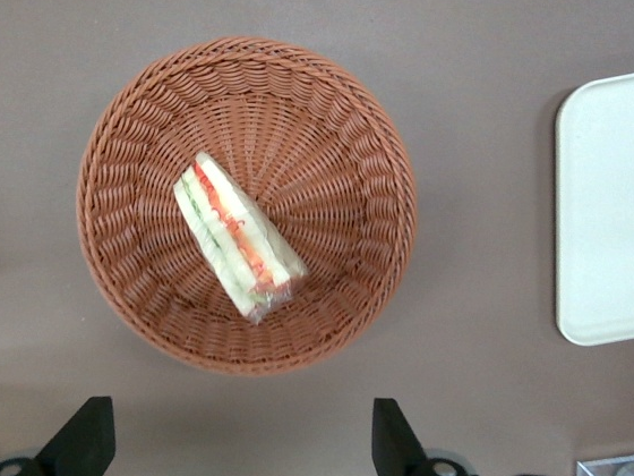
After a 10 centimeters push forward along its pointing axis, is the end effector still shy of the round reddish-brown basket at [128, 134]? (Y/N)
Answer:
Y
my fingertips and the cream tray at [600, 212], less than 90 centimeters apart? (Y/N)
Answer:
Y
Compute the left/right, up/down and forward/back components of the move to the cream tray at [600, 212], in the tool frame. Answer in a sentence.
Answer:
The hand-frame displacement from the fingertips to the cream tray at [600, 212] is 33.1 centimeters right, 5.7 centimeters up and 27.9 centimeters forward.
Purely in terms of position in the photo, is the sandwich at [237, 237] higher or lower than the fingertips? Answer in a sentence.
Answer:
In the photo, the sandwich at [237, 237] appears higher than the fingertips.
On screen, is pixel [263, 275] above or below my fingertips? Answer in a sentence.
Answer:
Pixel [263, 275] appears above the fingertips in the photo.
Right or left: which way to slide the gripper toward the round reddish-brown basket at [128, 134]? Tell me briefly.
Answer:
Left!
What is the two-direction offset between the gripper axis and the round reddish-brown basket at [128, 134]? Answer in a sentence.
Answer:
The gripper should go 11.4 centimeters left and 12.5 centimeters up.
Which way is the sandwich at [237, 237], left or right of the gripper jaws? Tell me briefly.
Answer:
Left!
